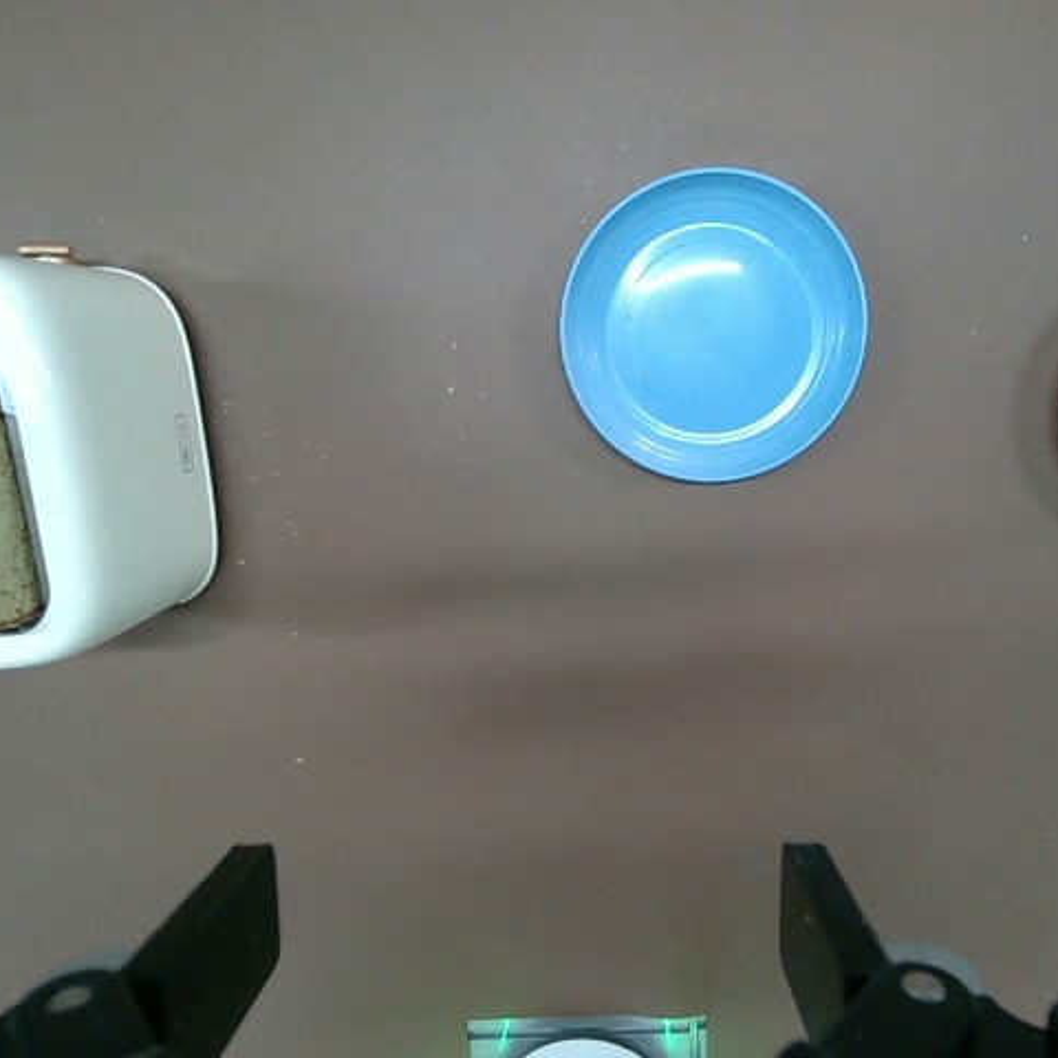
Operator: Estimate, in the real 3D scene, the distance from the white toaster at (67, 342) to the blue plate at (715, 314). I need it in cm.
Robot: About 38.2 centimeters
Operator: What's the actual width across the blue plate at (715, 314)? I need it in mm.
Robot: About 199 millimeters
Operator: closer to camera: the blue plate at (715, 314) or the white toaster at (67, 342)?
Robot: The white toaster
